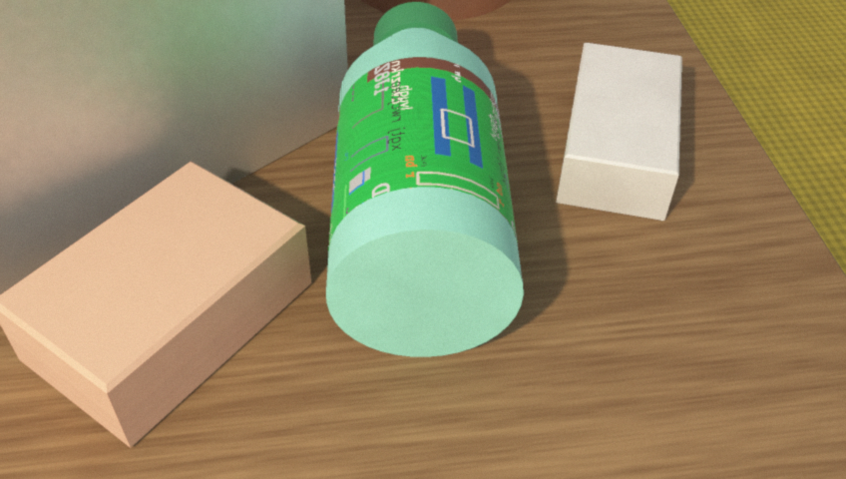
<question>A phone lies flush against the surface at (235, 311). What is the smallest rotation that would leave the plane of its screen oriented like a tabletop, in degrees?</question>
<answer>90</answer>
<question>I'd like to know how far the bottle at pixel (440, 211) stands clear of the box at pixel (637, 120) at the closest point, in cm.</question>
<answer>2</answer>
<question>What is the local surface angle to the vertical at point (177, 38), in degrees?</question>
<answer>0</answer>
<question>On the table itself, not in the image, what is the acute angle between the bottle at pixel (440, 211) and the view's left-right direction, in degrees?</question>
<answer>89</answer>
